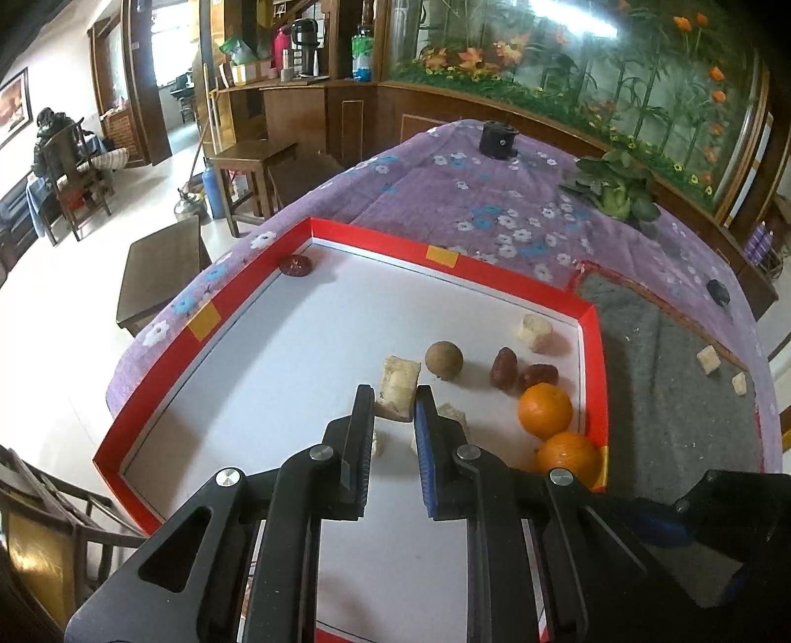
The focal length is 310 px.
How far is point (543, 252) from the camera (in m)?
0.29
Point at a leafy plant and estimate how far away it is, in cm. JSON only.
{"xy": [616, 190], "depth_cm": 34.2}
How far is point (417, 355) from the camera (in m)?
0.19
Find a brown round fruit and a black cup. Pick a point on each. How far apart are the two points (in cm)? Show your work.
Brown round fruit: at (444, 360), depth ~ 16.8 cm
Black cup: at (500, 139), depth ~ 43.1 cm
Gap in the image plane ~ 37.0 cm
Depth gap = 43.1 - 16.8 = 26.3 cm
Total distance = sqrt(gap in the image plane**2 + depth gap**2) = sqrt(37.0**2 + 26.3**2) = 45.4 cm
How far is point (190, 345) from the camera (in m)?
0.16
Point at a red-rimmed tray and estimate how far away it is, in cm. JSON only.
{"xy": [495, 276], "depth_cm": 22.7}
